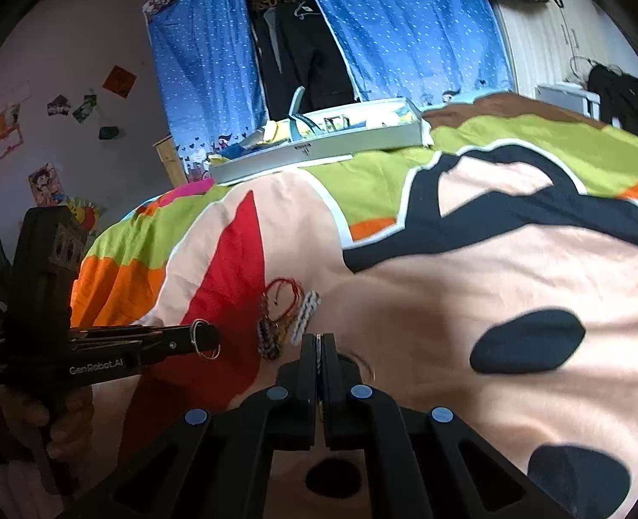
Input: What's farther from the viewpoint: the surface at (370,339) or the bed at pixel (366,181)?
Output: The bed at pixel (366,181).
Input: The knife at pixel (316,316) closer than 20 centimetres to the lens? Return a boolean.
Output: Knife not found.
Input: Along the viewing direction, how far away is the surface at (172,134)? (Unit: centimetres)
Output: 114.4 centimetres.
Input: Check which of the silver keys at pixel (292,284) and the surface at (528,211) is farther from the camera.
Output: Silver keys not found.
